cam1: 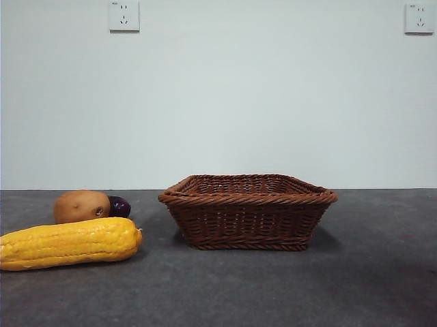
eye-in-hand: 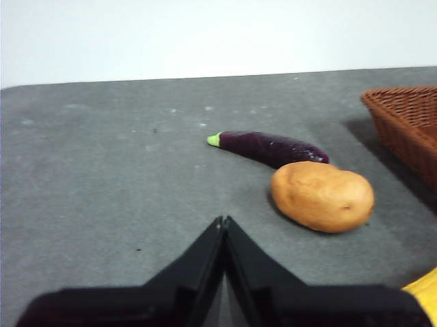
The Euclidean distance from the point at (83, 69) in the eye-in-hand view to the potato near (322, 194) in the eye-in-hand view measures 63.0 centimeters.
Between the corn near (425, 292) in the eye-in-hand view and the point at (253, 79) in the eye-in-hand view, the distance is 60.2 centimeters.
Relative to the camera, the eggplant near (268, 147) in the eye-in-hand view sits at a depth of 38.7 centimeters.
